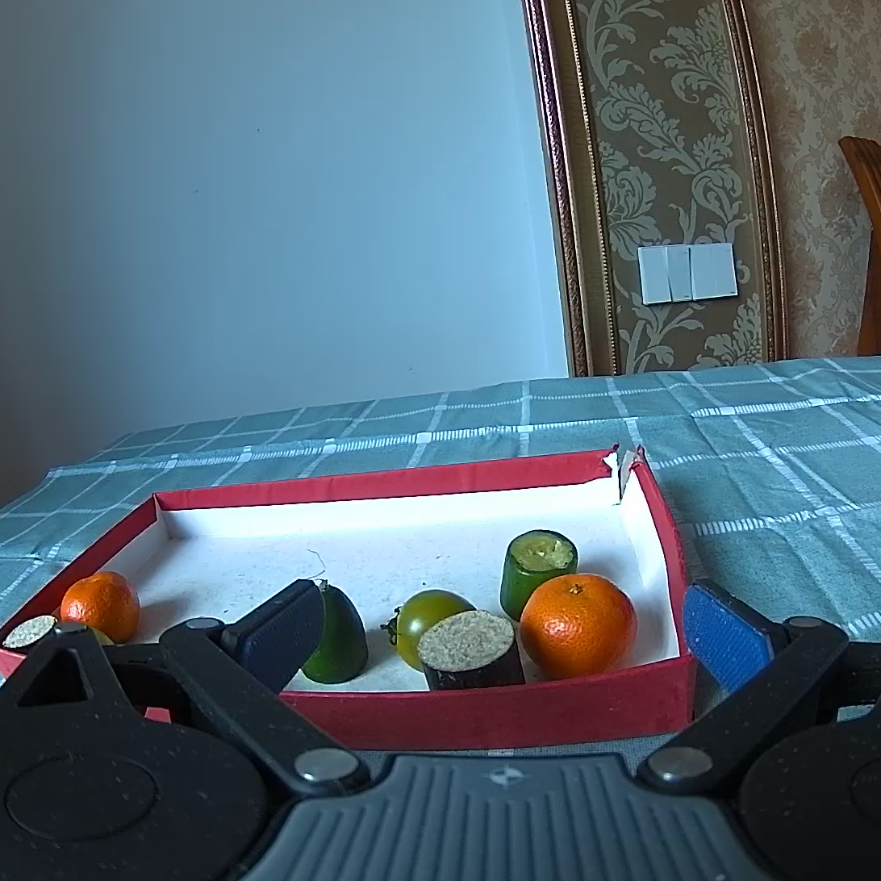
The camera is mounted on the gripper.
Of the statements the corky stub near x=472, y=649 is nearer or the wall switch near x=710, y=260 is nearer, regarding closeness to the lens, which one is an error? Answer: the wall switch is nearer
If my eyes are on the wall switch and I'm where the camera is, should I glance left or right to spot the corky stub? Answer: left
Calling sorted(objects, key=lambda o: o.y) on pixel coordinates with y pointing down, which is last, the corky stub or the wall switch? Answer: the corky stub
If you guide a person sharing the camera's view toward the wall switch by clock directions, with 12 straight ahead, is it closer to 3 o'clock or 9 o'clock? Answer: 3 o'clock
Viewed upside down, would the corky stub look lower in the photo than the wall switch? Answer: no
